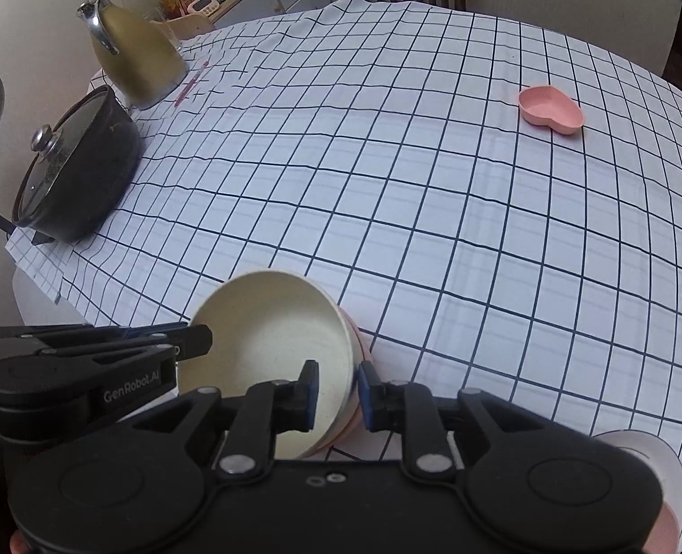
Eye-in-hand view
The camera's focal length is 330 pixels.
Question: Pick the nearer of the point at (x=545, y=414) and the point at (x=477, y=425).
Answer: point at (x=477, y=425)

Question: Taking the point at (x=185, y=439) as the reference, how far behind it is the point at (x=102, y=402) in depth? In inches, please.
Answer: 1.0

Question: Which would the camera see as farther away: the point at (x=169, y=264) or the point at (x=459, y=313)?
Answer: point at (x=169, y=264)

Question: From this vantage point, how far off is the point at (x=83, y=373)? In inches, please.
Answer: 3.1

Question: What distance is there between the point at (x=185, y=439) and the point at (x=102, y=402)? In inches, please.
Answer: 2.1

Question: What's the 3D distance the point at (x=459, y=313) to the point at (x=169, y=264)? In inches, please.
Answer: 12.1

